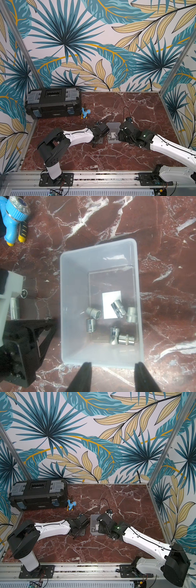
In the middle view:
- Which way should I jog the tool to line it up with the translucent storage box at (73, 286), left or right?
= left
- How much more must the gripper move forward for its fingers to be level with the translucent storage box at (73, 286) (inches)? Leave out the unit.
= 4.7
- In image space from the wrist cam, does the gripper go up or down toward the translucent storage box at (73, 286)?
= up
